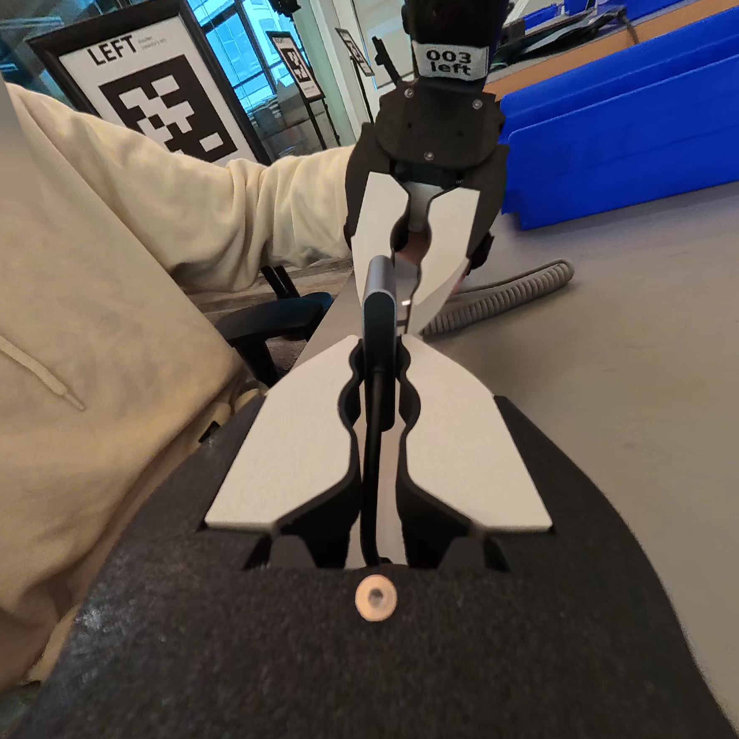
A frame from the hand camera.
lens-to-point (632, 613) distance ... 2.0 inches
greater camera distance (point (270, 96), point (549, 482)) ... point (270, 96)
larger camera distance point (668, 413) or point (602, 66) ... point (602, 66)
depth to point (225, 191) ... 16.6 inches
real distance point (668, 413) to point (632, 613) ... 6.9 inches
